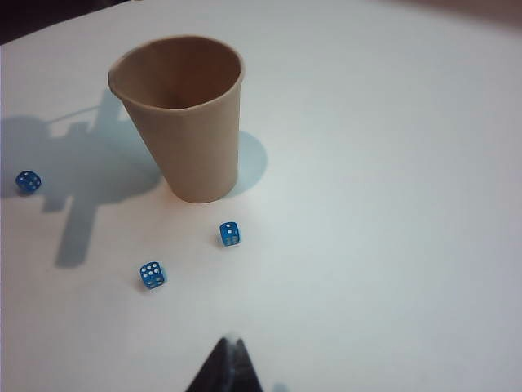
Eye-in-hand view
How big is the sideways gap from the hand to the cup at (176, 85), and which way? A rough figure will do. left: 0.06 metres
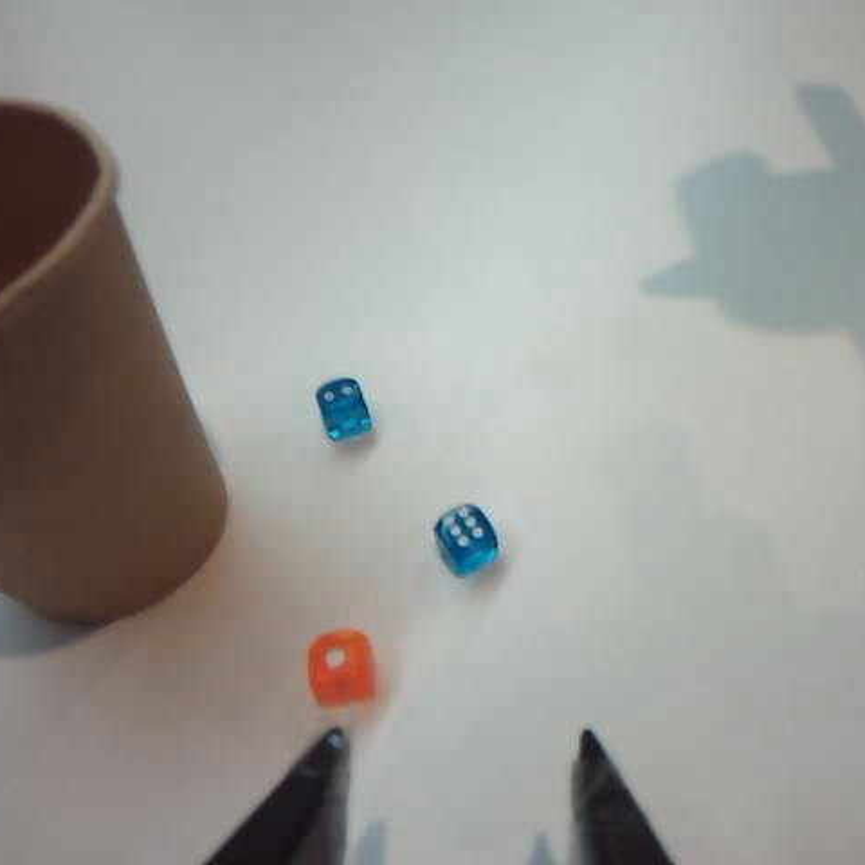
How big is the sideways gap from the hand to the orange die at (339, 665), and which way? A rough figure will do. left: 0.03 metres
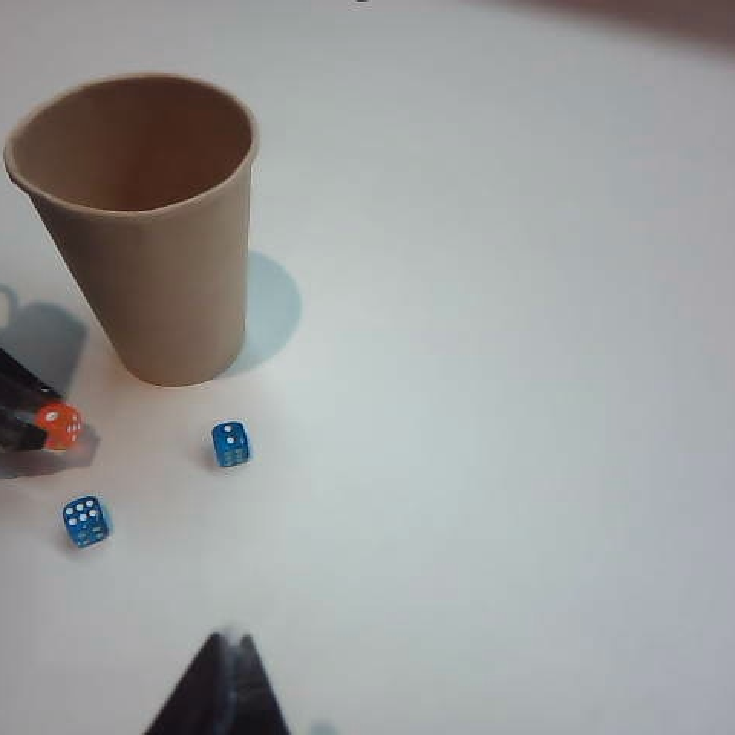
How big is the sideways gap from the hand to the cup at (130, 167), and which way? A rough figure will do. left: 0.06 metres
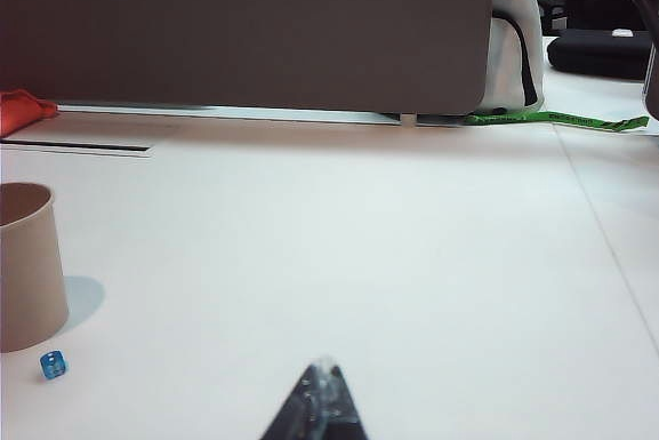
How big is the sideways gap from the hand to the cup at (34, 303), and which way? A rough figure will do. left: 0.21 metres
